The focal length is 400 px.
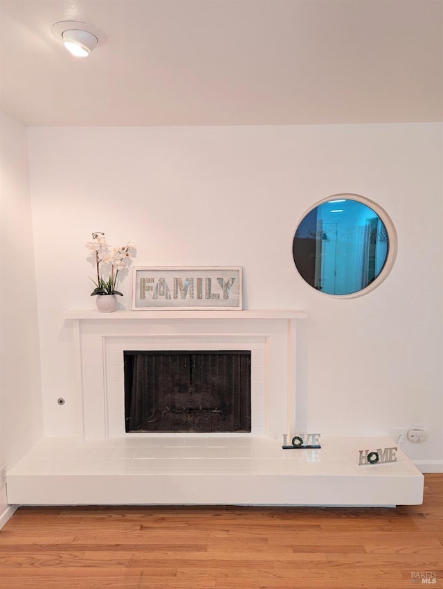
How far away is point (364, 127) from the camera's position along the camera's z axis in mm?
2695

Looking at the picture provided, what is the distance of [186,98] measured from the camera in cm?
219

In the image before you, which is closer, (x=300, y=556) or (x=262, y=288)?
(x=300, y=556)

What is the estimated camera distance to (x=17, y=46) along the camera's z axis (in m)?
1.65

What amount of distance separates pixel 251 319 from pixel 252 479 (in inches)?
39.6

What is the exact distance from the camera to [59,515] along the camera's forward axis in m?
2.46

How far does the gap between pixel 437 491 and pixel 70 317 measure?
107 inches

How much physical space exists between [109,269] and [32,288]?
1.75 ft

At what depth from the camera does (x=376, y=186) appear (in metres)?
2.74

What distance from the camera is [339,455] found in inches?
103

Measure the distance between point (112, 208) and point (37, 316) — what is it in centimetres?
93

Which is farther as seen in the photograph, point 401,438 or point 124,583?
point 401,438

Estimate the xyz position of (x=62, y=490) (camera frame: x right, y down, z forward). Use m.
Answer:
(-0.96, 1.18, 2.41)

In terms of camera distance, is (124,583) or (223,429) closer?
(124,583)

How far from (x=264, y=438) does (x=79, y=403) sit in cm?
132

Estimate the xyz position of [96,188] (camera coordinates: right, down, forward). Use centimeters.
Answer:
(-87, -73, 277)

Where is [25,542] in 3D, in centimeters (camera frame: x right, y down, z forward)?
(-109, 138, 222)

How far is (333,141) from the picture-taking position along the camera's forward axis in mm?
2713

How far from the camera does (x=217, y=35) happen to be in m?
1.55

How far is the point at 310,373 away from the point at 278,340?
346 millimetres

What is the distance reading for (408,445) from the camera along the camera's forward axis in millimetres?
2889
